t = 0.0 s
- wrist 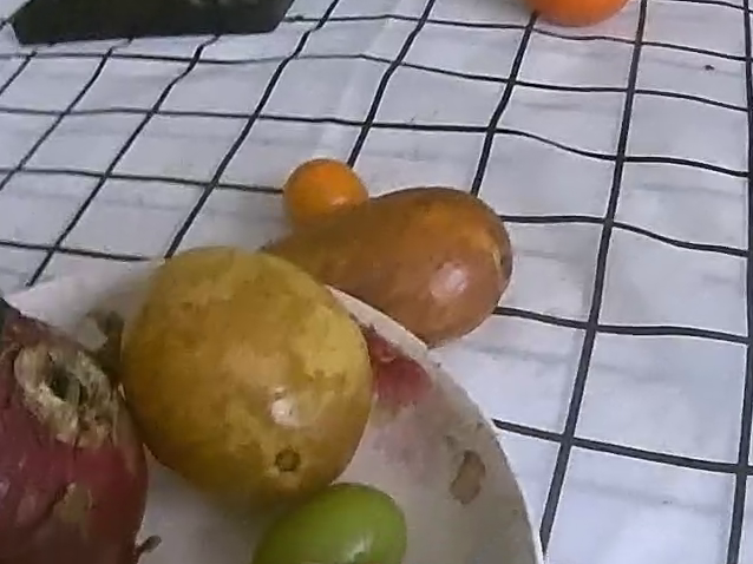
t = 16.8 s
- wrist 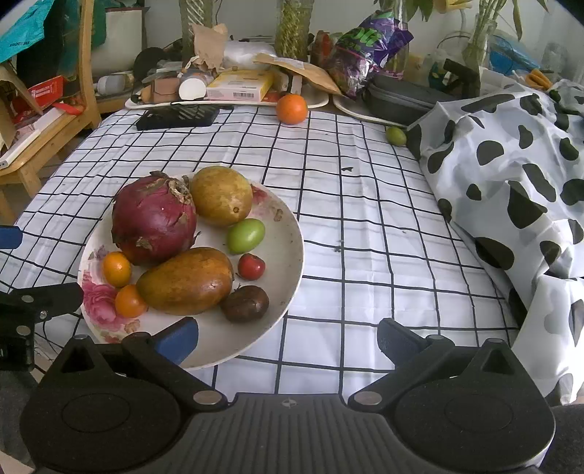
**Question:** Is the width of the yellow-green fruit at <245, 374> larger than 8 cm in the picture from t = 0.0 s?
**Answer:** nope

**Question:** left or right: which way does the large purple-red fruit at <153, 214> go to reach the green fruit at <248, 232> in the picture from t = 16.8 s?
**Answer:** right

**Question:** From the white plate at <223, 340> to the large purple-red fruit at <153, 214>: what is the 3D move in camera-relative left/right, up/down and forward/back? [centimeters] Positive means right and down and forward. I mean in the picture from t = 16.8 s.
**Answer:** (-5.4, -9.1, -0.3)

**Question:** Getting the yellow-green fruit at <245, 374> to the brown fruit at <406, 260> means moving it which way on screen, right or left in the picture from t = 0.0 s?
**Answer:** right

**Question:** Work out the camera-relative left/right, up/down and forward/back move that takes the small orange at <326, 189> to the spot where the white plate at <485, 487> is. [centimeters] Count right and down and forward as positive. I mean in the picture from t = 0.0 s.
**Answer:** (4.0, 8.0, -7.4)

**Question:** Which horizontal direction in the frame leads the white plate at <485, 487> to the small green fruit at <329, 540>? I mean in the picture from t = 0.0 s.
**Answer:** left

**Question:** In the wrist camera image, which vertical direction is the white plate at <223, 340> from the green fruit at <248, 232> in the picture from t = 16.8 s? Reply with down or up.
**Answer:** down

